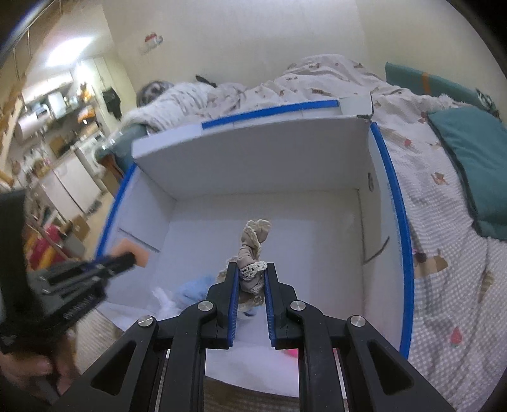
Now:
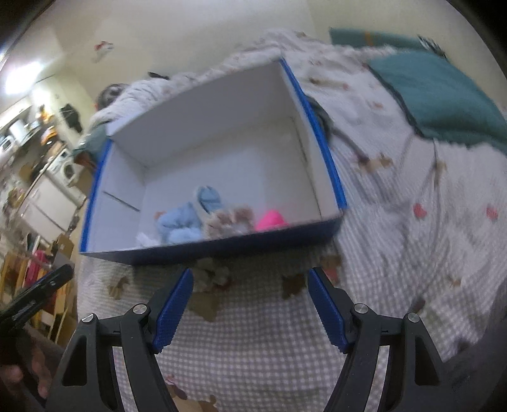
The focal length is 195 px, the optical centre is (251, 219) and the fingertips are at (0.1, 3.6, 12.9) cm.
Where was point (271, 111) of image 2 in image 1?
[338, 176]
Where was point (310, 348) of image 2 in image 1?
out of view
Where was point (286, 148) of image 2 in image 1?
[346, 233]
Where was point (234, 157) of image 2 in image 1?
[283, 224]
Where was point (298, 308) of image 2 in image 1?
out of view
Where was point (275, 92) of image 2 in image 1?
[349, 156]
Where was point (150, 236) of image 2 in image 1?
[169, 295]
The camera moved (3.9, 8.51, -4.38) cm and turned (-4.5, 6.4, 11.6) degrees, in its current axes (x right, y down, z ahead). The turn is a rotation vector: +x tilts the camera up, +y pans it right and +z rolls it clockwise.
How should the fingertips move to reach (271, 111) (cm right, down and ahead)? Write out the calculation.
Match in image 1: (338, 176)
Lens distortion: too large to triangulate
Depth ≈ 28.7 cm
Right of the camera ≈ 3.3 cm
Down from the camera ≈ -18.0 cm
Offset = (right, down, depth) - fingertips = (3.3, -18.0, 28.7) - (0.1, 3.6, 12.9) = (3.2, -21.6, 15.8) cm
Between the fingers? no
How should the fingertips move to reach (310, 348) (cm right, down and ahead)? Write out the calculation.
Match in image 1: out of view, so can't triangulate
Depth ≈ 14.0 cm
Right of the camera ≈ 5.2 cm
Down from the camera ≈ 11.4 cm
Offset = (right, down, depth) - fingertips = (5.2, 11.4, 14.0) - (0.1, 3.6, 12.9) = (5.1, 7.8, 1.1) cm
Between the fingers? no
